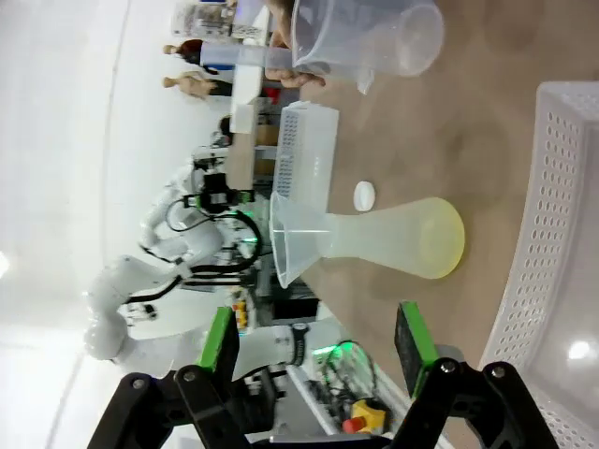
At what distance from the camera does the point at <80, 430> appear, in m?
I'd say 2.392 metres.

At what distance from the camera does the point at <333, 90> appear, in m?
I'd say 0.746 metres.

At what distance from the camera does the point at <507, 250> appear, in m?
I'd say 0.319 metres.

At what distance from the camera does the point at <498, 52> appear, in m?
I'd say 0.313 metres.

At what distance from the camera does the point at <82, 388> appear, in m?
I'd say 2.880 metres.

